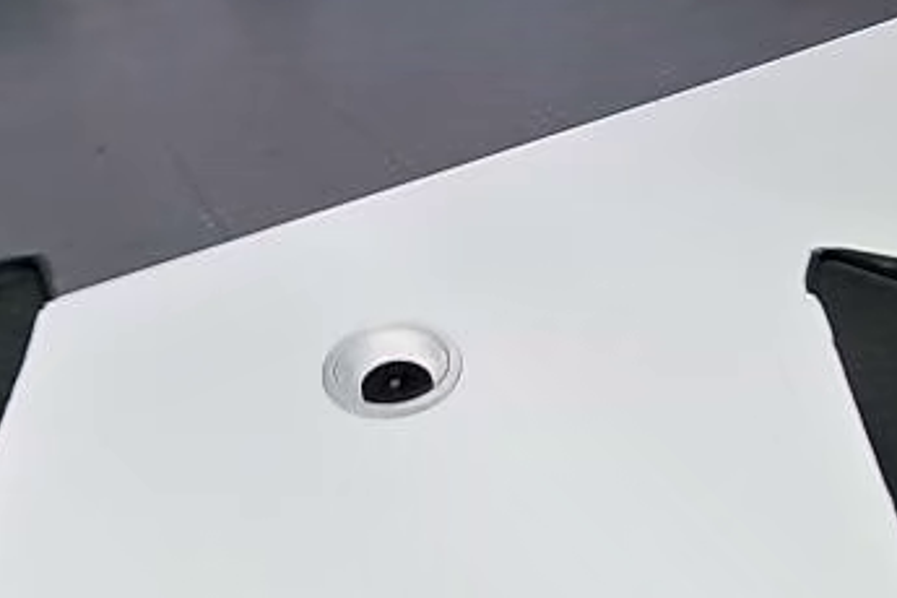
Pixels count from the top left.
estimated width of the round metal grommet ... 6 cm.
